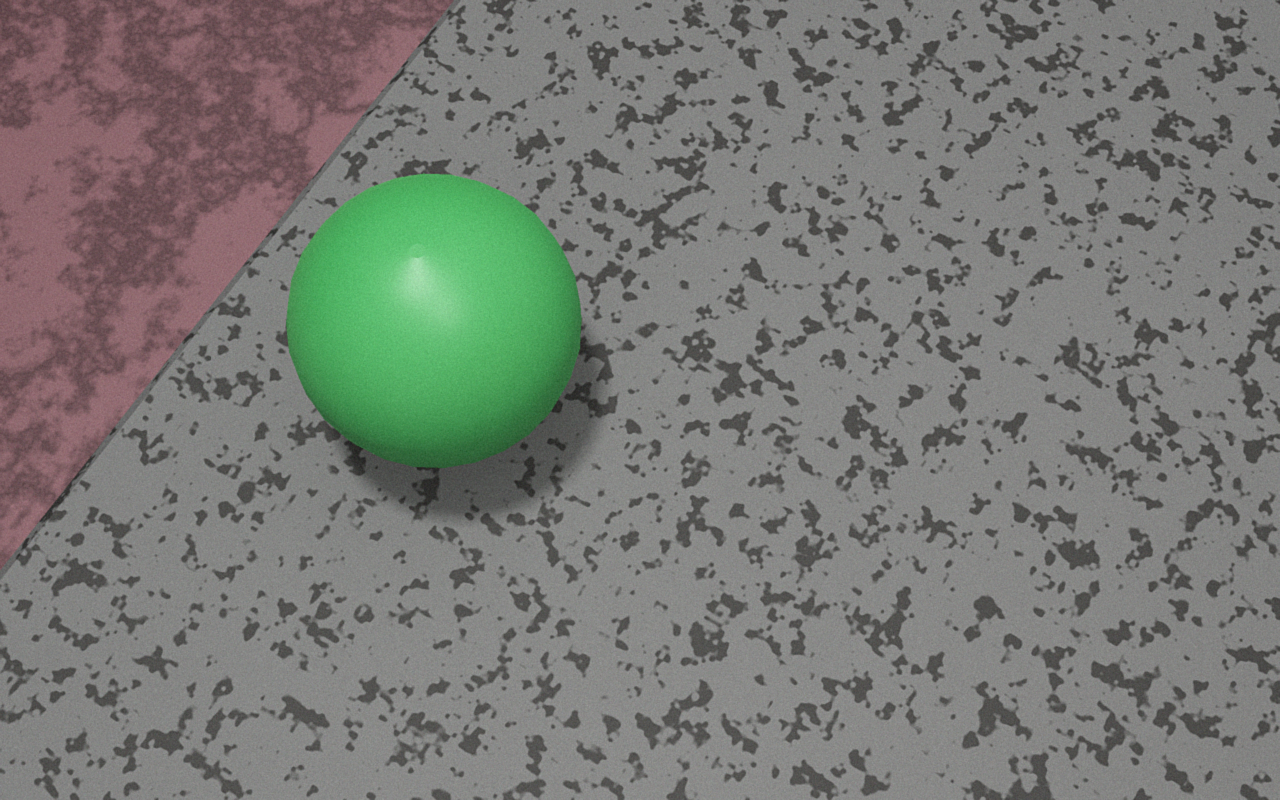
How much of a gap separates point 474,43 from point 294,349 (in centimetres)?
7.4

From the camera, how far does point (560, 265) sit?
0.736 feet

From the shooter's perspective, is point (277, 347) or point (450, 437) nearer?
point (450, 437)

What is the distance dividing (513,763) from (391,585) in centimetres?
3.1

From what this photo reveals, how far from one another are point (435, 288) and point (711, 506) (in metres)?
0.055

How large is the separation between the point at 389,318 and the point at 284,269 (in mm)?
52

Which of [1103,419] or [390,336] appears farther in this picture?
[1103,419]

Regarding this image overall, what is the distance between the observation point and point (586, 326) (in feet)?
0.828

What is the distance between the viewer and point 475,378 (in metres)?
0.214

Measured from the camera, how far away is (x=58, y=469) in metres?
1.250

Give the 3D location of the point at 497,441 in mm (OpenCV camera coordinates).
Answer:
(-19, 5, 224)

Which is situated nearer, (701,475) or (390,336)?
(390,336)

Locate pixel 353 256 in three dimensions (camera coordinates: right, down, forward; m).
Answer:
(-0.036, -0.018, 0.214)

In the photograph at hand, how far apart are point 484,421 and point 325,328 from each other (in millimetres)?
23

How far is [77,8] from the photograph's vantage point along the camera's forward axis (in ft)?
4.646

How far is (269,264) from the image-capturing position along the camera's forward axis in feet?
0.843

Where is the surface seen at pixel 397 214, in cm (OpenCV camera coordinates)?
(-3.1, -2.4, 21.6)

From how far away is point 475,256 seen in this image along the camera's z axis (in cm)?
21.4

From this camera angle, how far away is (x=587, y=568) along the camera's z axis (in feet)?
0.779

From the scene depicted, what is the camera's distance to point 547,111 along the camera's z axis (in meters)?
0.268

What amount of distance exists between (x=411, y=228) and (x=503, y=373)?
0.022 metres
